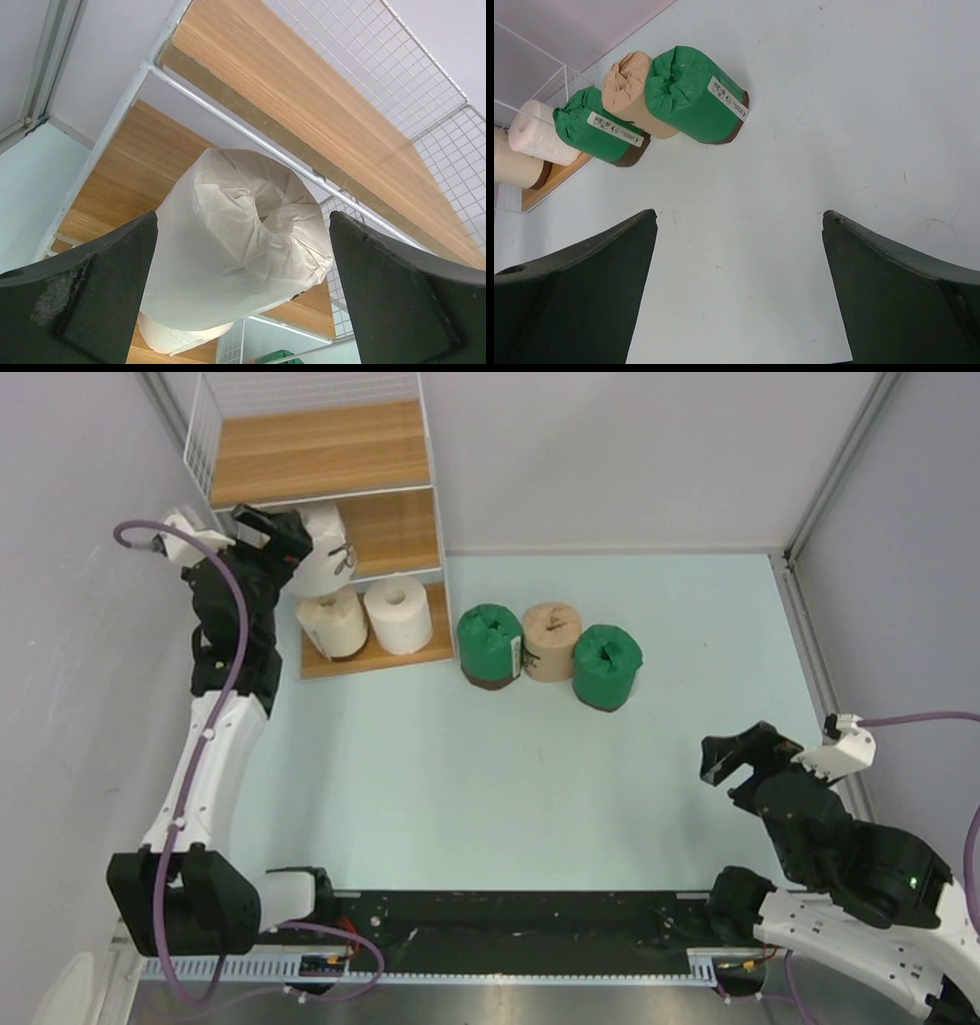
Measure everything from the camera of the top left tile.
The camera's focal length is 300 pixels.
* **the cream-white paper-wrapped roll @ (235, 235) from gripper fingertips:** 0.012 m
